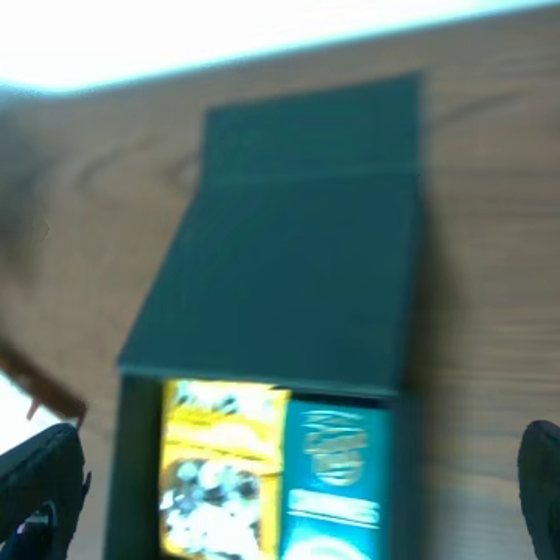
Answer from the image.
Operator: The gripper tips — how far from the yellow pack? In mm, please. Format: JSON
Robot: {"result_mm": 291}
